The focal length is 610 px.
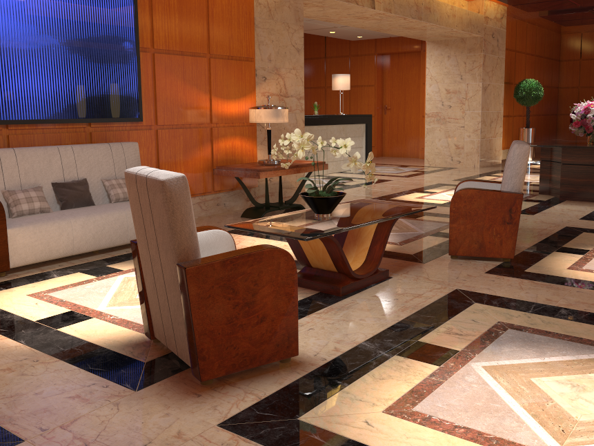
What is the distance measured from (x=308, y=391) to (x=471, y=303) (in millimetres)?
1602

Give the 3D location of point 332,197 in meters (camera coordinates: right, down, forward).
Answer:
(0.25, -0.18, 4.16)

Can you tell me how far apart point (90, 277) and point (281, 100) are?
4.25m

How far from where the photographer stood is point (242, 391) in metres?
2.75

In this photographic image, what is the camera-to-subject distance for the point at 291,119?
837 centimetres

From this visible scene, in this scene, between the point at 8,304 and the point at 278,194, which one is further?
the point at 278,194

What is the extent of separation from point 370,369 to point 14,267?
3.13 metres

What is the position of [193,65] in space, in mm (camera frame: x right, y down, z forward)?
(-1164, -1767, 6857)

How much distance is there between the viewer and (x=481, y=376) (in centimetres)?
285

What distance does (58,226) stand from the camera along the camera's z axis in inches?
197

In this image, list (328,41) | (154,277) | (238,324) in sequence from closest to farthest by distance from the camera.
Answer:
(238,324), (154,277), (328,41)

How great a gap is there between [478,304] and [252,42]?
4.90 m

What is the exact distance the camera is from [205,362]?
2.74 m

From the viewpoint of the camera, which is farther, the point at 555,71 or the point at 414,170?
the point at 555,71

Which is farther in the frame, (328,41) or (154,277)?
(328,41)

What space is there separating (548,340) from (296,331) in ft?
4.56

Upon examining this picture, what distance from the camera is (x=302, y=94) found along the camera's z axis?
27.9 feet

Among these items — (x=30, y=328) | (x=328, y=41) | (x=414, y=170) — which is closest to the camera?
(x=30, y=328)

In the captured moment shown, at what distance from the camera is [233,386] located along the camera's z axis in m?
2.80

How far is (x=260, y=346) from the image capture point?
9.47 ft

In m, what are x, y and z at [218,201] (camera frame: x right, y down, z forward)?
(-0.95, -0.26, 7.45)

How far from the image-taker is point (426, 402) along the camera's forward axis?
8.57 feet

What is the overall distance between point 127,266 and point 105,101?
1.88 metres
